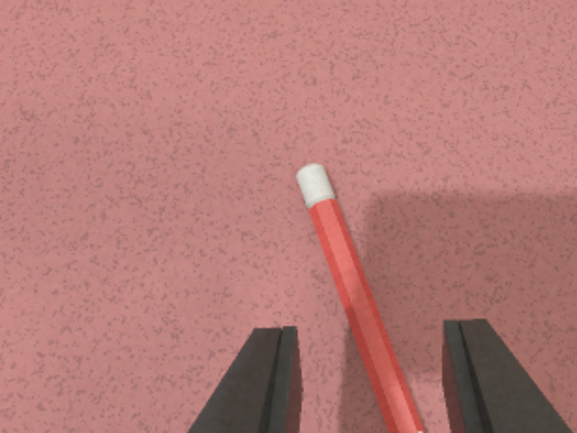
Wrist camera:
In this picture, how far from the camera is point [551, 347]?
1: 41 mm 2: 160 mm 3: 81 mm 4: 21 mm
2: 160 mm
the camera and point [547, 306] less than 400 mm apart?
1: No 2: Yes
2: Yes
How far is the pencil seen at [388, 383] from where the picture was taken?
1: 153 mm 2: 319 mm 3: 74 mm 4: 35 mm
1: 153 mm
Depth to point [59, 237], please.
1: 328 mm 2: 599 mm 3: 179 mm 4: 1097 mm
3: 179 mm
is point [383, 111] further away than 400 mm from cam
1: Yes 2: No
2: No
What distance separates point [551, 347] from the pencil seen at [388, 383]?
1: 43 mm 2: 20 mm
1: 43 mm
